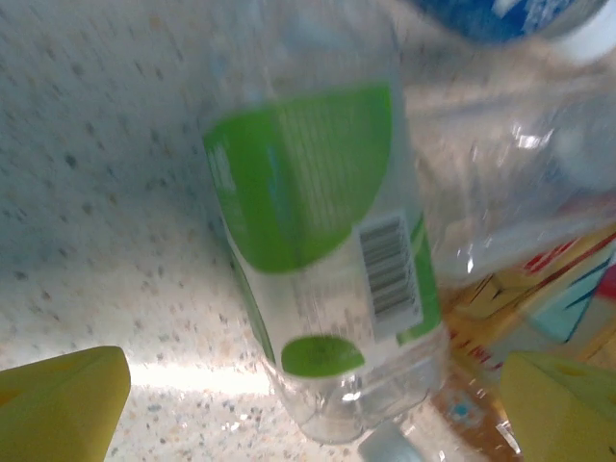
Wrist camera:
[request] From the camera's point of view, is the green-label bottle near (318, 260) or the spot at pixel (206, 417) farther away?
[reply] I think the spot at pixel (206, 417).
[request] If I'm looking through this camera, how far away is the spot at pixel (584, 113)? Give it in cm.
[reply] The camera is 20.7 cm from the spot at pixel (584, 113).
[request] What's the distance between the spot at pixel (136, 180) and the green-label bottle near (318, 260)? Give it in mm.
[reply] approx 74 mm
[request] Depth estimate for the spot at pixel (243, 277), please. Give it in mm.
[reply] Around 110 mm.
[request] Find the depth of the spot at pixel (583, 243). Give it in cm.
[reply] Around 15.2 cm.
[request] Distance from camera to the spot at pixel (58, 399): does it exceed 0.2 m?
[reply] no
